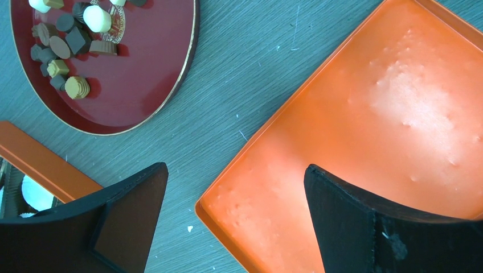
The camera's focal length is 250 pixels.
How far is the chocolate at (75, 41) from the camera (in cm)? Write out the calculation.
Real size ~ 3.1 cm
Edge pixels: (69, 46), (88, 35)
Size in pixels = sqrt((88 - 69)**2 + (46 - 35)**2) = 22 px
Distance = focal length * real size / size in pixels = 250 * 3.1 / 22 = 35.2 cm
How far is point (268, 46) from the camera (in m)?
0.265
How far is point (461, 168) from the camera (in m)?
0.225
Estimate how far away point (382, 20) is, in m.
0.226
